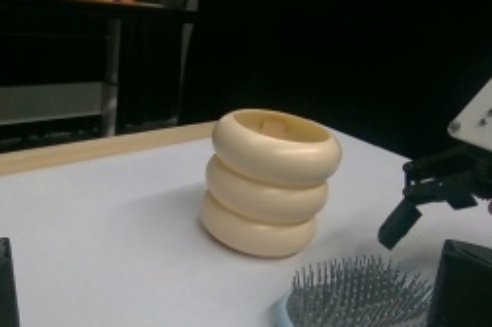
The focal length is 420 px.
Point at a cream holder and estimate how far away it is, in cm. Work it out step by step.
Location: (275, 162)
Edges: (208, 163), (323, 201)
Span in the image = sqrt((323 - 208)**2 + (201 - 163)**2) = 121 px
True span ~ 9.5 cm
Distance from the camera = focal length * true span / span in the image = 420 * 9.5 / 121 = 33.0 cm
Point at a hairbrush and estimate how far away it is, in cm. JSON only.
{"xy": [352, 310], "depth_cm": 26.3}
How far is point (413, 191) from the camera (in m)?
0.336
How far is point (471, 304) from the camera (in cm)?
8.1
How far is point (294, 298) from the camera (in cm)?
26.8
